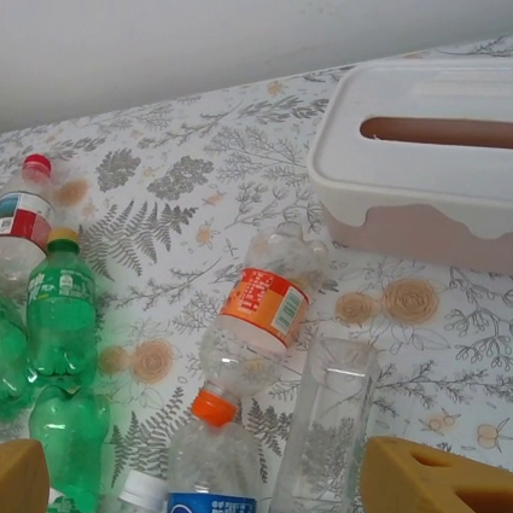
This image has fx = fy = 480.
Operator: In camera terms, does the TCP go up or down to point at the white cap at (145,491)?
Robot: down
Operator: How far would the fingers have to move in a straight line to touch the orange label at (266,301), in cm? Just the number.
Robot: 25.0
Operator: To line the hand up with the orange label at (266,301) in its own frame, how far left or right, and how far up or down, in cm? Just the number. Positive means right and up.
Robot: [4.5, -8.5]
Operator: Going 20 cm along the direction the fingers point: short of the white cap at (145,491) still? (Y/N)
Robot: N
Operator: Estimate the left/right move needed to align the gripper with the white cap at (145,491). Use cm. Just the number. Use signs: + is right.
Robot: -3.9
